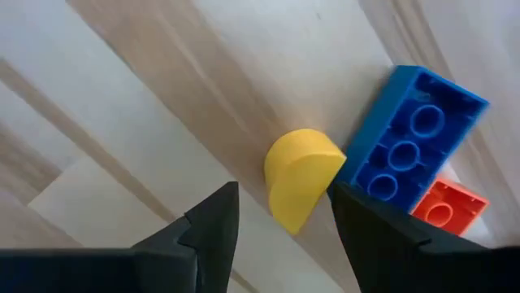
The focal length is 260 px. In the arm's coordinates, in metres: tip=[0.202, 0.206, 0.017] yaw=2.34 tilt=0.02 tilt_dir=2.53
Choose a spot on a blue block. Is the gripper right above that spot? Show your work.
Blue block: at (423, 115)
Going straight down, the gripper lands at: (289, 193)
Gap right in the picture ≈ 0.053 m
Gap up in the picture ≈ 0.032 m
Picture right, in the arm's axes = (cos(yaw), sin(yaw)) = (cos(2.34), sin(2.34)) = (-0.696, 0.718)
Picture up, in the arm's axes = (-sin(yaw), cos(yaw)) = (-0.718, -0.696)
Move = gap right × picture right + gap up × picture up = 0.053 × (-0.696, 0.718) + 0.032 × (-0.718, -0.696) = (-0.060, 0.016) m
New position = tip + move = (0.202, 0.206) + (-0.060, 0.016) = (0.142, 0.222) m
Distance to move = √((-0.060)² + 0.016²) = 0.062 m
Lined up (within 0.02 m)? 0.062 ≥ 0.02, so no
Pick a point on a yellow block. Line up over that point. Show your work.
Yellow block: at (305, 159)
Going straight down, the gripper lands at: (289, 193)
Gap right in the picture ≈ 0.005 m
Gap up in the picture ≈ 0.017 m
Picture right, in the arm's axes = (cos(yaw), sin(yaw)) = (cos(2.34), sin(2.34)) = (-0.696, 0.718)
Picture up, in the arm's axes = (-sin(yaw), cos(yaw)) = (-0.718, -0.696)
Move = gap right × picture right + gap up × picture up = 0.005 × (-0.696, 0.718) + 0.017 × (-0.718, -0.696) = (-0.016, -0.008) m
New position = tip + move = (0.202, 0.206) + (-0.016, -0.008) = (0.186, 0.198) m
Distance to move = √((-0.016)² + (-0.008)²) = 0.018 m
Already lined up (within 0.02 m)? 0.018 < 0.02, so yes
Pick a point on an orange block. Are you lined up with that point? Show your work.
Orange block: at (450, 207)
Going straight down, the gripper lands at: (289, 193)
Gap right in the picture ≈ 0.072 m
Gap up in the picture ≈ -0.009 m
Picture right, in the arm's axes = (cos(yaw), sin(yaw)) = (cos(2.34), sin(2.34)) = (-0.696, 0.718)
Picture up, in the arm's axes = (-sin(yaw), cos(yaw)) = (-0.718, -0.696)
Move = gap right × picture right + gap up × picture up = 0.072 × (-0.696, 0.718) + (-0.009) × (-0.718, -0.696) = (-0.044, 0.058) m
New position = tip + move = (0.202, 0.206) + (-0.044, 0.058) = (0.158, 0.264) m
Distance to move = √((-0.044)² + 0.058²) = 0.073 m
Lined up (within 0.02 m)? 0.073 ≥ 0.02, so no
